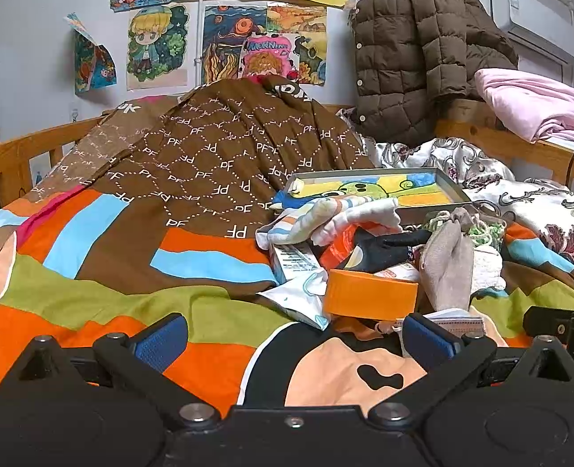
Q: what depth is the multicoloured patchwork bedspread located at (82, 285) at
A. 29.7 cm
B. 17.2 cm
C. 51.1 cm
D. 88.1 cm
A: A
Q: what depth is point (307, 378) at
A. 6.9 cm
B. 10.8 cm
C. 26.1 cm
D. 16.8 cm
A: C
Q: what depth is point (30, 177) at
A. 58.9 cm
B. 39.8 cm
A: A
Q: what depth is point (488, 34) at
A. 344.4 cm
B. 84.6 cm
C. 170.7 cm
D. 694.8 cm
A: B
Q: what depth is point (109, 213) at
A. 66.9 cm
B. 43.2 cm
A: B
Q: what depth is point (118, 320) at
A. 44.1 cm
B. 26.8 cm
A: B
